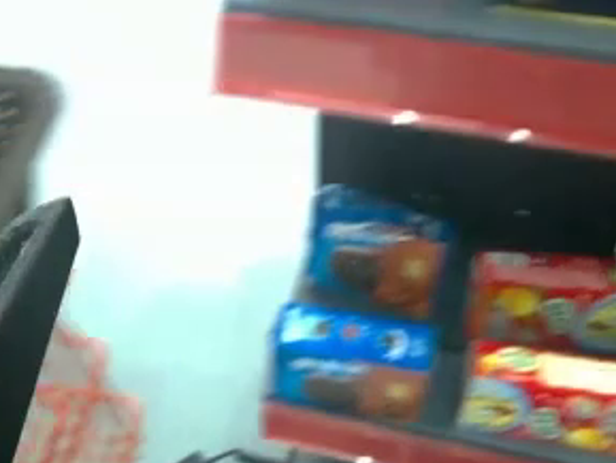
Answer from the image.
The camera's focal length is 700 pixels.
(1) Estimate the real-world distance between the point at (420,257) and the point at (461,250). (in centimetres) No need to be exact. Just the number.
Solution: 5
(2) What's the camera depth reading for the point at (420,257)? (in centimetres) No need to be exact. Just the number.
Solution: 62
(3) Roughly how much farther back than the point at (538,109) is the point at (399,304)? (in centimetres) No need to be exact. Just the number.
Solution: 33
